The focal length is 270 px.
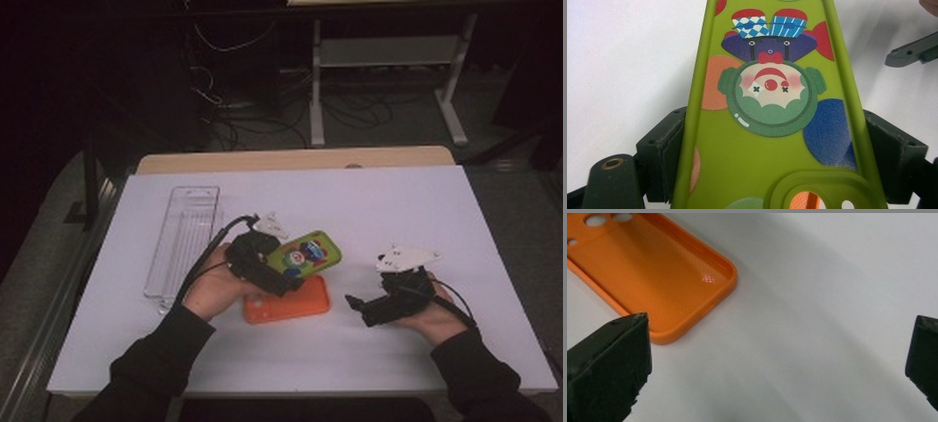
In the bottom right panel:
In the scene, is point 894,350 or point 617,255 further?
point 617,255

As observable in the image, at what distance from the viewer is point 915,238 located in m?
0.23

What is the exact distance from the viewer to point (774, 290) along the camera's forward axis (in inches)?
7.25

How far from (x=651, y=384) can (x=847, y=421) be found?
0.10 meters

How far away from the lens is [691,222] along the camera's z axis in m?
0.22

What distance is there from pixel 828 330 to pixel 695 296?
89 mm

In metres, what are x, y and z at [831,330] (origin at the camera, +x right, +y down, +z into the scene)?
(0.051, 0.008, 0.170)

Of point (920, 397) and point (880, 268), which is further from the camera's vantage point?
point (880, 268)

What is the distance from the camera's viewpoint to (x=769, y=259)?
200 millimetres

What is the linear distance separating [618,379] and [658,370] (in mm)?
82

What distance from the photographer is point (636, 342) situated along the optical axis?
76mm

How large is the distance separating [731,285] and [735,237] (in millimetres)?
55

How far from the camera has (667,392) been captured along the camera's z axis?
0.14 m

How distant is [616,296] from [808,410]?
0.443ft

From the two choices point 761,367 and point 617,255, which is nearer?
point 761,367

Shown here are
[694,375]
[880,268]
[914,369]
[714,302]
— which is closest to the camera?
[914,369]

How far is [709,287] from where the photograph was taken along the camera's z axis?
17.7cm

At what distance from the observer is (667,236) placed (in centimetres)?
20.0

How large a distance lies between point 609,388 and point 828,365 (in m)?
0.12

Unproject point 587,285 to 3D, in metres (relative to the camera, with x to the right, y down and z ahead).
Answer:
(-0.107, -0.021, 0.169)

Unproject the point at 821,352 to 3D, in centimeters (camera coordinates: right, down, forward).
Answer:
(4.2, 2.1, 16.1)

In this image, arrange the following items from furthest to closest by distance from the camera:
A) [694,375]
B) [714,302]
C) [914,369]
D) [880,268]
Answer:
[880,268] → [714,302] → [694,375] → [914,369]

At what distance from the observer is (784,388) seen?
14.8 cm
